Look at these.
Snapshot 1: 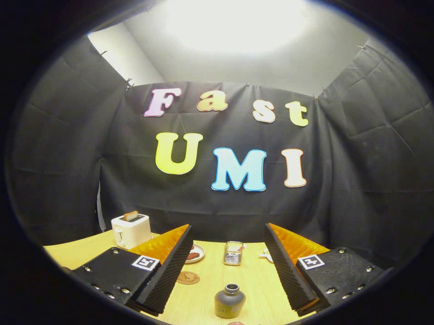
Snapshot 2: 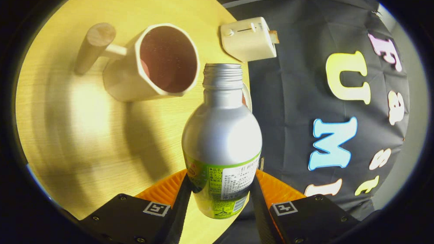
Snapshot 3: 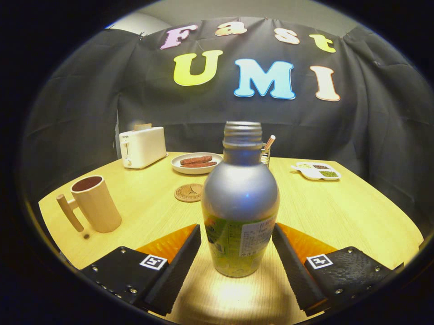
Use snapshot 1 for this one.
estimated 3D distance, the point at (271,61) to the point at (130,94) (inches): 75.8
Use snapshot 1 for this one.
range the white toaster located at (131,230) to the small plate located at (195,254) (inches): 11.8
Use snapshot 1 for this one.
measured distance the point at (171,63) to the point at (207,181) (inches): 102.5
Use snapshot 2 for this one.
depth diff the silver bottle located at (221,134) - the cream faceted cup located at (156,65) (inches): -4.3
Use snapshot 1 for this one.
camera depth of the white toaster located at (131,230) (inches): 19.1
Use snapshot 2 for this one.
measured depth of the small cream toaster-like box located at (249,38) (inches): 13.7
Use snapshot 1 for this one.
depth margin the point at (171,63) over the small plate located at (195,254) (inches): 58.8
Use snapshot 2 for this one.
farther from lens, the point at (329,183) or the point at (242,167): point at (329,183)
